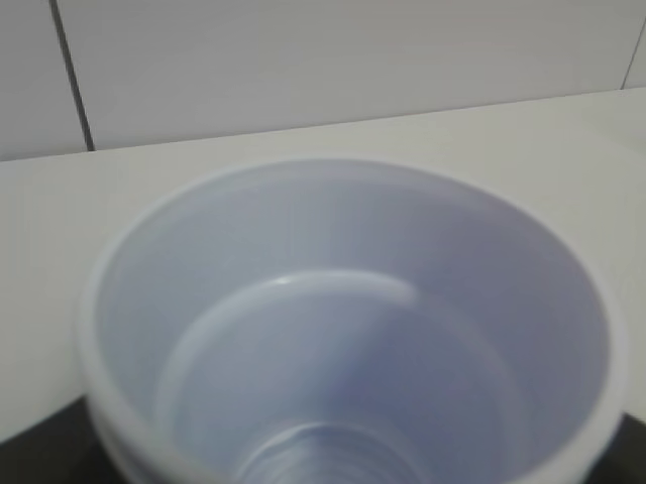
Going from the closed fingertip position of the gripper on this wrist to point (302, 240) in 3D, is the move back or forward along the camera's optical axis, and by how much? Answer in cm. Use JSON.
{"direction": "back", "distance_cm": 1.9}

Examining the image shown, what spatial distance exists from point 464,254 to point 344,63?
25.0 centimetres

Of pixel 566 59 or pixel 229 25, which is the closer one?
pixel 229 25

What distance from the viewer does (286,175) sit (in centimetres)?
9.6

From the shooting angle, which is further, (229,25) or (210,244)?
(229,25)

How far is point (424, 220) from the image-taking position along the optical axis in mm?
97

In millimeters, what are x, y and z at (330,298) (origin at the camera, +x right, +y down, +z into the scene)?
(2, 16, 106)

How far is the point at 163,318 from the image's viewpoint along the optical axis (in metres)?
0.082

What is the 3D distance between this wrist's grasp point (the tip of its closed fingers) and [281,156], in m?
0.191

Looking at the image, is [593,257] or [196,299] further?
[593,257]

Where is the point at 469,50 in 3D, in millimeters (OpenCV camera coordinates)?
(99, -119, 340)

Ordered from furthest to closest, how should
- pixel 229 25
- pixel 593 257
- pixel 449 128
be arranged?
pixel 449 128 → pixel 229 25 → pixel 593 257

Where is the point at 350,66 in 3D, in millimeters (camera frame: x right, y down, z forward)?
(17, -103, 319)

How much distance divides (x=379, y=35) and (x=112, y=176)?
18.0cm

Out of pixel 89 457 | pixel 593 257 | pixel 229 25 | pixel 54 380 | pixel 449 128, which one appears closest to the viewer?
pixel 89 457

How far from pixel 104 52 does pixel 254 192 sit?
225mm

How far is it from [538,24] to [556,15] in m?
0.015

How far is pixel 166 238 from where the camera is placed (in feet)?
0.271

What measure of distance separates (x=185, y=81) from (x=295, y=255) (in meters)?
0.225

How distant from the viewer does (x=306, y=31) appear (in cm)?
29.8

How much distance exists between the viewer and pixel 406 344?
0.345ft

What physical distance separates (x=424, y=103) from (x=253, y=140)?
127mm

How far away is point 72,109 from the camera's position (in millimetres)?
284

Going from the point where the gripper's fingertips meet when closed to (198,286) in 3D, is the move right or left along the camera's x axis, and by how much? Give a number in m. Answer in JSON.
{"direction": "left", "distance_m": 0.025}

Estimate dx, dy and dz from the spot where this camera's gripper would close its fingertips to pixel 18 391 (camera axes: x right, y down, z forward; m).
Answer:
(-0.098, 0.020, 0.037)

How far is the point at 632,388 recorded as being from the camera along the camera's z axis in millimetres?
164

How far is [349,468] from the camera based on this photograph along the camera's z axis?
0.392 feet
